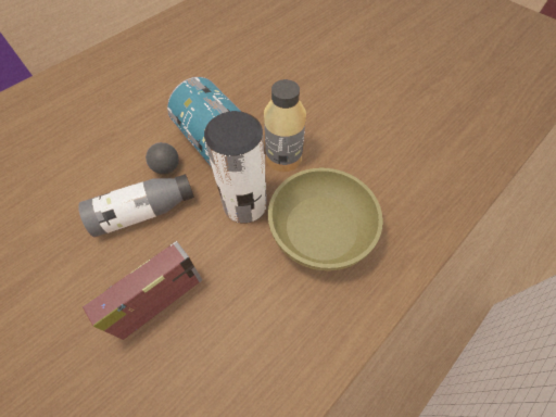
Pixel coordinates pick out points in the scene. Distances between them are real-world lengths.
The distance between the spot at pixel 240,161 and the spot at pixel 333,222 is 15 centimetres.
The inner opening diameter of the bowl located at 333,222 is 11 centimetres.
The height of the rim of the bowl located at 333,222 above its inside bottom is 3 centimetres.
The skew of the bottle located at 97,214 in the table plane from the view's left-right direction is 23°.
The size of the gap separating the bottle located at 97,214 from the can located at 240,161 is 3 centimetres.
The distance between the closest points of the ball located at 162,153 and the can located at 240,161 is 7 centimetres.
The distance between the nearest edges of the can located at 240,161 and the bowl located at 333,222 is 1 centimetre.
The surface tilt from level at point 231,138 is 0°.
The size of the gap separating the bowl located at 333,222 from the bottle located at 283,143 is 3 centimetres.
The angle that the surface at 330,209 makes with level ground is 0°.
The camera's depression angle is 60°.
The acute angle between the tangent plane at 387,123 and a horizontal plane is 0°.
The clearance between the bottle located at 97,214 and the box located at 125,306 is 7 centimetres.
